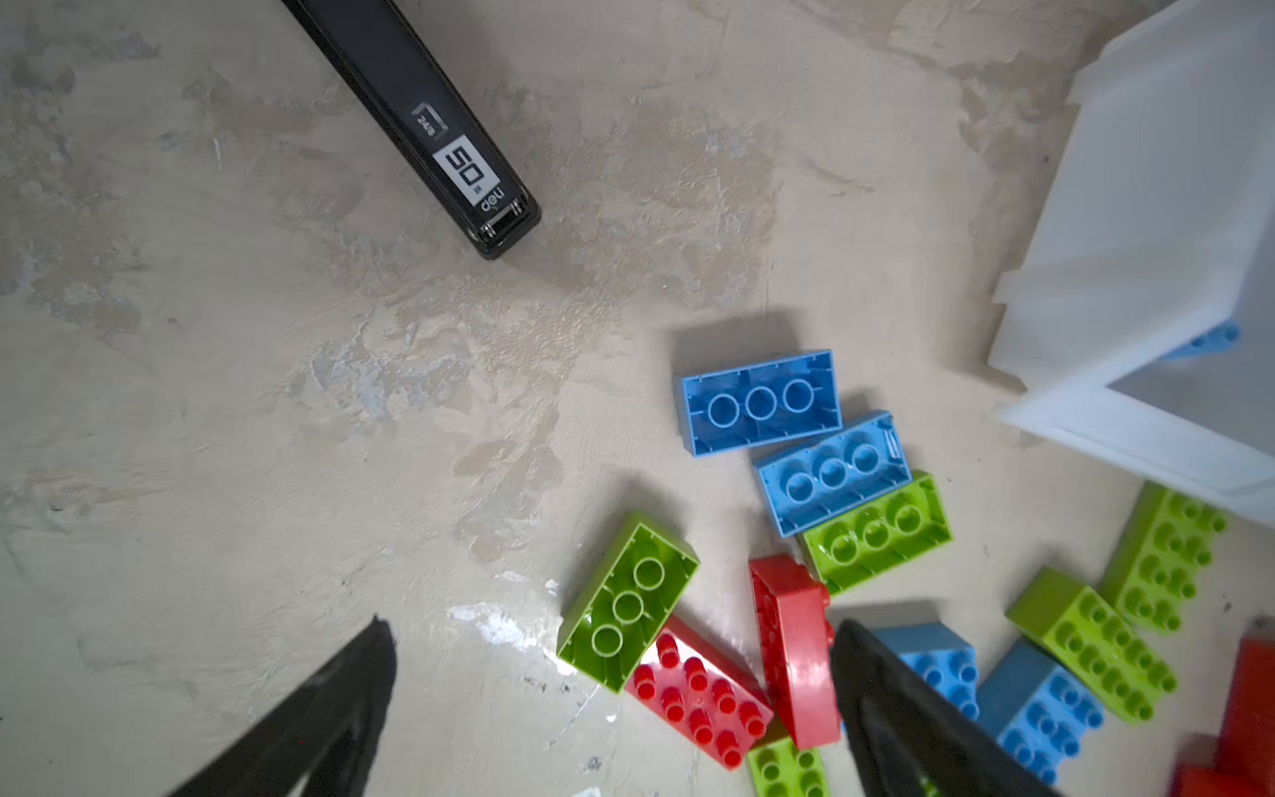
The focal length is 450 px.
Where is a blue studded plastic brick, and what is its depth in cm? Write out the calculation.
Location: (825, 477)
Endpoints: (768, 502), (900, 445)
Span in pixels = sqrt((900 - 768)^2 + (502 - 445)^2) = 144 px
True span ≈ 6.4 cm
Depth = focal length * true span / span in pixels = 450 * 6.4 / 144 = 20.0 cm
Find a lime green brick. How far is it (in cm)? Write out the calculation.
Location: (1060, 612)
Endpoints: (1072, 672), (1120, 617)
Span in pixels = sqrt((1120 - 1072)^2 + (672 - 617)^2) = 73 px
True span ≈ 3.2 cm
Depth = focal length * true span / span in pixels = 450 * 3.2 / 73 = 19.7 cm
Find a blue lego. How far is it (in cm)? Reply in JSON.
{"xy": [1042, 709], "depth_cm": 20.4}
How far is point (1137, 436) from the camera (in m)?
0.176
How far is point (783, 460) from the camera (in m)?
0.196
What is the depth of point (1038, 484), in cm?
21.7
